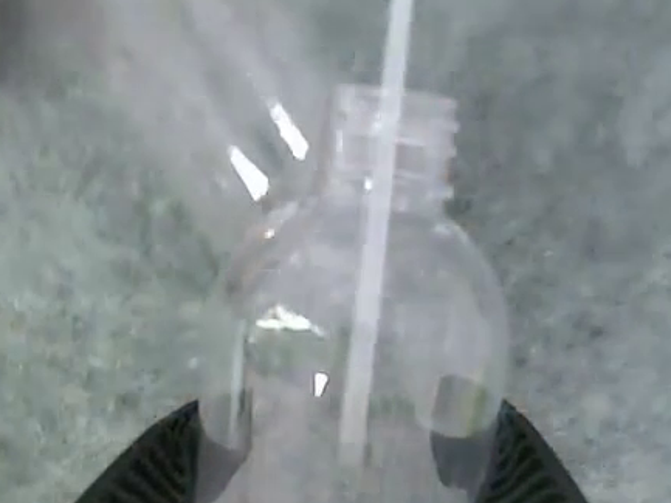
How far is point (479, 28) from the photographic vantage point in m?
0.173

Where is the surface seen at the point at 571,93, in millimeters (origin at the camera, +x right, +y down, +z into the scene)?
(59, -40, 176)

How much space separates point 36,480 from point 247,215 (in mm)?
83

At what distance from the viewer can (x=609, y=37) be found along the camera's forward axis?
6.92 inches

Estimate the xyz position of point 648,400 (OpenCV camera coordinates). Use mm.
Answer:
(85, 40, 185)

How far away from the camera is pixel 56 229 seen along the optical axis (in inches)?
6.63

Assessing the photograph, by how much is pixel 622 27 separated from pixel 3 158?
0.152 m

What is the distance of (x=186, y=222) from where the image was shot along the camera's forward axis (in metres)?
0.171

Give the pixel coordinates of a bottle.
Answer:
(439, 293)

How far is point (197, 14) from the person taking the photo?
16.7 centimetres

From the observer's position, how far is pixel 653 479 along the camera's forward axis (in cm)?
18.7

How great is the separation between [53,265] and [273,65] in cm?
7.0

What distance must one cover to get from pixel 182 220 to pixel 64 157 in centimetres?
3.0

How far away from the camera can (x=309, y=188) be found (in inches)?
6.79

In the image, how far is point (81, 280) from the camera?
0.170m
